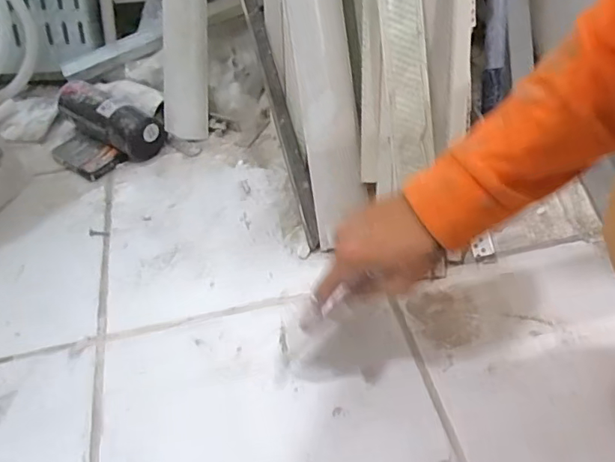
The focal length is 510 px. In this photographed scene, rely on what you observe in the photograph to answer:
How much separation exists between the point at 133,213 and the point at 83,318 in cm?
15.6

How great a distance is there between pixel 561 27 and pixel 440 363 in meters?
0.556

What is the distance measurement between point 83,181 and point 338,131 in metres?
0.359

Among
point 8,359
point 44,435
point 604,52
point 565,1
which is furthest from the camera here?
point 565,1

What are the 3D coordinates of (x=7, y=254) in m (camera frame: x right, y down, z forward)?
(-0.353, 0.028, 0.603)

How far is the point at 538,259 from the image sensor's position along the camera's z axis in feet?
1.867

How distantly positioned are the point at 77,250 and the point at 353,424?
1.259 ft

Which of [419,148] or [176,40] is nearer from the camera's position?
[419,148]

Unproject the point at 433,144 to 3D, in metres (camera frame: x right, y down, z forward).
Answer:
(0.132, -0.091, 0.537)

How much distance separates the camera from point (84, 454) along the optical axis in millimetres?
446

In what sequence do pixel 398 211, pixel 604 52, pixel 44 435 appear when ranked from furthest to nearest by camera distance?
pixel 44 435
pixel 398 211
pixel 604 52

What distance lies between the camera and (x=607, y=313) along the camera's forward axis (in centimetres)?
51.0

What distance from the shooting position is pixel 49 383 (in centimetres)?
49.3

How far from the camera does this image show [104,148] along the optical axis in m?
0.718

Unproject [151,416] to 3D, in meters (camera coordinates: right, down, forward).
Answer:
(-0.138, 0.164, 0.455)

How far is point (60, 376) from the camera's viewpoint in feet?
1.635

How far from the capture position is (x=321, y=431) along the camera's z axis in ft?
1.466

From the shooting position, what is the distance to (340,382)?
1.566ft

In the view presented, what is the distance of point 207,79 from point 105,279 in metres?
0.345

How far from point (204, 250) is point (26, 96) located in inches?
19.07

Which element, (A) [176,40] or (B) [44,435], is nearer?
(B) [44,435]

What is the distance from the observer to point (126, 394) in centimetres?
47.3

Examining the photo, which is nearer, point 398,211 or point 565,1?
point 398,211
